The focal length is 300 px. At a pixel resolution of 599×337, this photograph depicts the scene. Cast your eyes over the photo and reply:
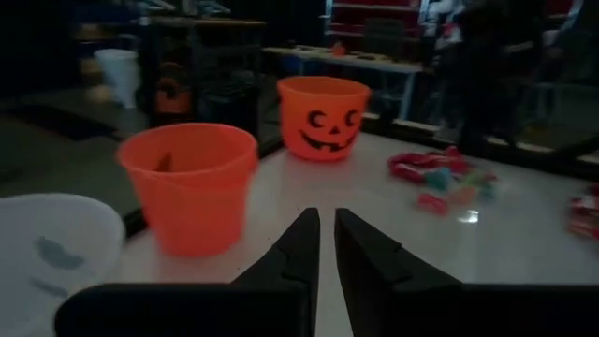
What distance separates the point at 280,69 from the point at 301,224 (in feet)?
12.651

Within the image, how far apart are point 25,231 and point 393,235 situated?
0.378 m

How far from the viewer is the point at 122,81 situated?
3338 millimetres

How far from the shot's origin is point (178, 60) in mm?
3418

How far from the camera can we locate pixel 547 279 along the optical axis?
13.51 inches

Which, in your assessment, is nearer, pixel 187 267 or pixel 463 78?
pixel 187 267

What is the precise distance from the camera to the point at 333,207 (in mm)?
453

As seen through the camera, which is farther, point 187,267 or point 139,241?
point 139,241

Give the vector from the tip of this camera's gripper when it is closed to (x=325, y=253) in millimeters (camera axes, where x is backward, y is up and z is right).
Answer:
(-255, -79, 18)

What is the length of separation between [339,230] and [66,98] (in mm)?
4686

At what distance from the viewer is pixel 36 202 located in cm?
23.1

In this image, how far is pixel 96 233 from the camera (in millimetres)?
232

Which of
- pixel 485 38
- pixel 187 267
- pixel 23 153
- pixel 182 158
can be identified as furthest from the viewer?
pixel 23 153

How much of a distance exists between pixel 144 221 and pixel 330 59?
2.851 meters

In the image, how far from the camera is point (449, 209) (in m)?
0.464

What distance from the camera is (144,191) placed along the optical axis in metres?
0.296

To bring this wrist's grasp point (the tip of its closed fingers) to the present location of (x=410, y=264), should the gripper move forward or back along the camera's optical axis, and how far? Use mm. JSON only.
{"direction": "back", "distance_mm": 43}

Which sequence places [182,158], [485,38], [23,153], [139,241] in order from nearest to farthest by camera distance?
[139,241], [182,158], [485,38], [23,153]

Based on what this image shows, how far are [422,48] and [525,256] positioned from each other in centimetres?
288.8

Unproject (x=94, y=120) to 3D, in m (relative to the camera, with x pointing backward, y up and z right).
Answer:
(-3.079, 0.523, -2.128)

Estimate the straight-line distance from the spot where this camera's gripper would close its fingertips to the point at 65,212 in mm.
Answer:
233

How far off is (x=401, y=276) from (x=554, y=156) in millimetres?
739

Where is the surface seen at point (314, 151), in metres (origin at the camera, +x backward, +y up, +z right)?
(-0.563, 0.037, 0.025)

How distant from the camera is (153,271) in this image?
0.323 m

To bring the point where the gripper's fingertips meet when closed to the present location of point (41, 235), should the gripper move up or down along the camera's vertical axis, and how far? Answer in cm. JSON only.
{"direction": "down", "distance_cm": 3.2}

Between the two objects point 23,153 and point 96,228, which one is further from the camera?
point 23,153

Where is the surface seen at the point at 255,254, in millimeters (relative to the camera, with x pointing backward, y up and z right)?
(-357, -98, -54)
